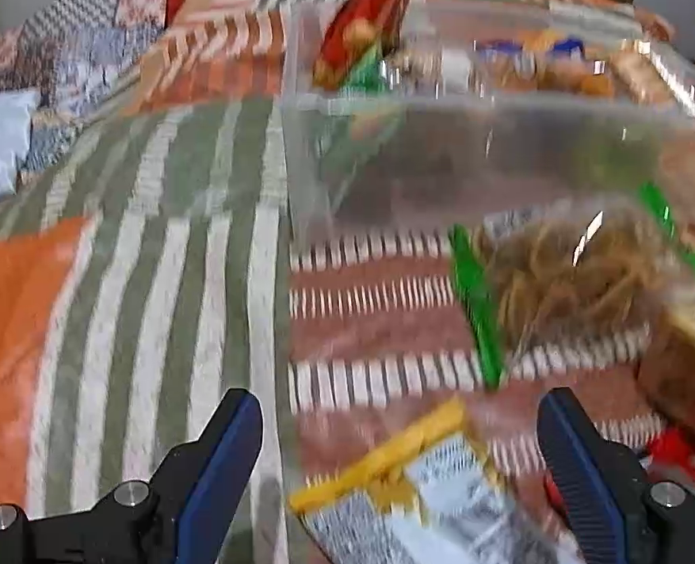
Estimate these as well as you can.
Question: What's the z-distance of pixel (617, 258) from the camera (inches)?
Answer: 6.4 in

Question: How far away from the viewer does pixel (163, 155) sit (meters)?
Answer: 0.257 m

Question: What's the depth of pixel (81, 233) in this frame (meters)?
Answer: 0.220 m

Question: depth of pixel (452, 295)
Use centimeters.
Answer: 19.8 cm

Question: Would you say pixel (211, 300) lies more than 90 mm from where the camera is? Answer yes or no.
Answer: yes

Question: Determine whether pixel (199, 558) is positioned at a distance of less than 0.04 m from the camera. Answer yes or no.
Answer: no

